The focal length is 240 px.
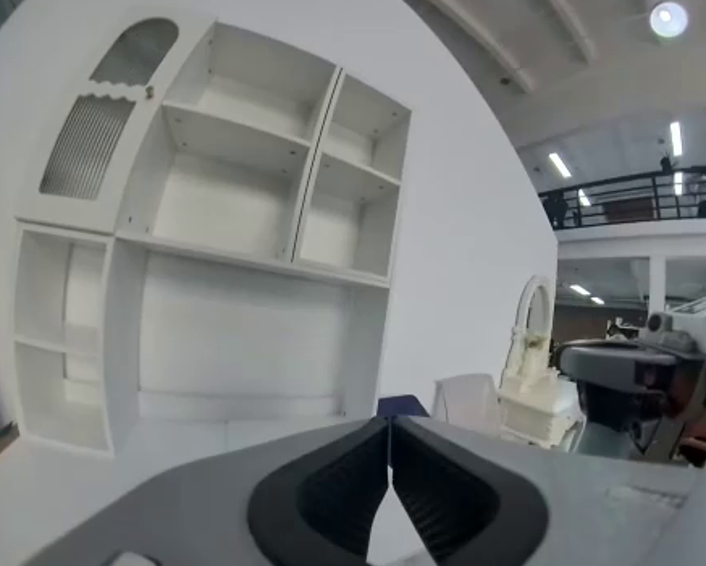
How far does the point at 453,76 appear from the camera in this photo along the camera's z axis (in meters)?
1.18

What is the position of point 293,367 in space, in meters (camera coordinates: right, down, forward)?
(-0.213, 0.293, 0.825)

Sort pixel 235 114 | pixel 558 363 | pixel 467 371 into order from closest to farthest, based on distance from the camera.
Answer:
pixel 558 363 < pixel 235 114 < pixel 467 371

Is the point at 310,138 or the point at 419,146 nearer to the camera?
the point at 310,138

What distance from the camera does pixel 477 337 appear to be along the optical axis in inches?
48.71

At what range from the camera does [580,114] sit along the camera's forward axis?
268.8 centimetres

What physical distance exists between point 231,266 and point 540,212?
2172 millimetres

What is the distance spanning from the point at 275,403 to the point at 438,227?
100.5cm

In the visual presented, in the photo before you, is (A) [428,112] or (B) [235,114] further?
(A) [428,112]

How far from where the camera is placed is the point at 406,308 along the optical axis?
1.02m

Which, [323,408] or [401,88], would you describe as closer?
[323,408]

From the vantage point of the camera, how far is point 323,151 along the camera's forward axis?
24.51 inches

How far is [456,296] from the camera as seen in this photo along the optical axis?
3.780 ft

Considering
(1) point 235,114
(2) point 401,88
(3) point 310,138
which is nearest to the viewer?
(3) point 310,138

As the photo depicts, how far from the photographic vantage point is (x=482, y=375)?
4.058 feet

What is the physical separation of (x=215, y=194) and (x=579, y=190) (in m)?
4.86

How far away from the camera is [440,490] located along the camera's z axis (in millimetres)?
60

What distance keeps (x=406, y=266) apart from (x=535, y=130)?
5.00 m

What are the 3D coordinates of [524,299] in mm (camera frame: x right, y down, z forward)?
(1190, 109, 1449)

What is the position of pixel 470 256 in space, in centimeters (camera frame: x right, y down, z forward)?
(62.4, -14.9, 120.2)

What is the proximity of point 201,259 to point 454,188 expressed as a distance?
1.15 meters

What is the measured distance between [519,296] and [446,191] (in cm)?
94.7

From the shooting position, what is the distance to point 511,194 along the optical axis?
141.1 centimetres
